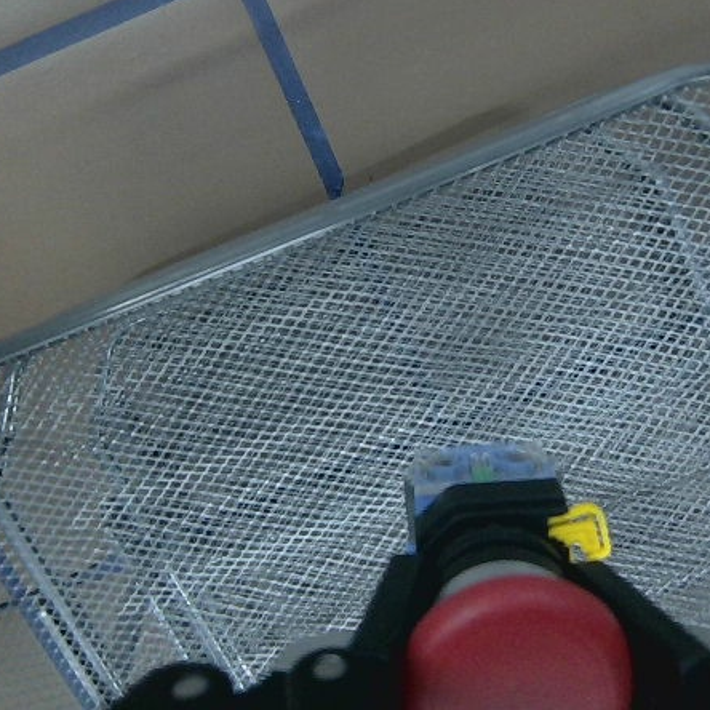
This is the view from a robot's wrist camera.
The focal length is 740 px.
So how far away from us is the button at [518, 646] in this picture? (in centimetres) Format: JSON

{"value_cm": 12.4}

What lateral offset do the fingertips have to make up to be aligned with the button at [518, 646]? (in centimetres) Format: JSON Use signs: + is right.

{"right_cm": 0.1}

